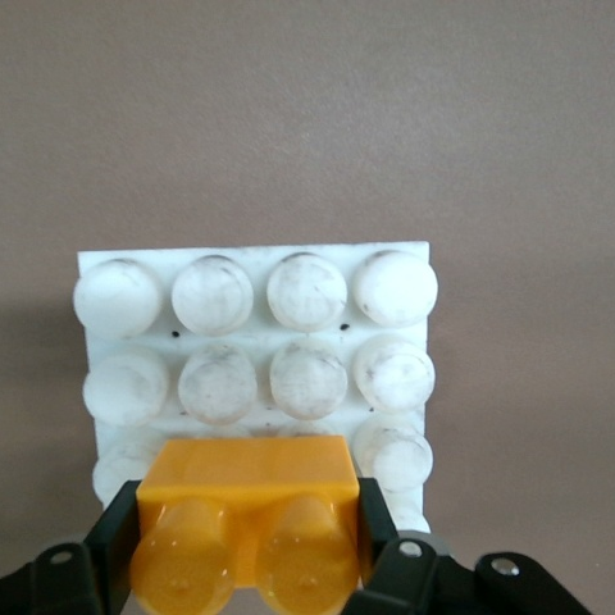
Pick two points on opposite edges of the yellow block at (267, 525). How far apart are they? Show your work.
True size ≈ 5.9 cm
Edge pixels: (141, 525), (355, 525)
Apparent size = 355 - 141 = 214 px
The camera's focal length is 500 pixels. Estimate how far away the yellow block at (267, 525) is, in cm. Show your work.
Distance = focal length × true size / apparent size = 500 × 5.9 / 214 = 13.8 cm
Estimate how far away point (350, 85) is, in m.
0.175
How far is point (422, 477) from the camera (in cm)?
17.8
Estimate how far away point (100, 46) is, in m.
0.166
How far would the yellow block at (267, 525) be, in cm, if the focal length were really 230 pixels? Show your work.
Distance = focal length × true size / apparent size = 230 × 5.9 / 214 = 6.3 cm
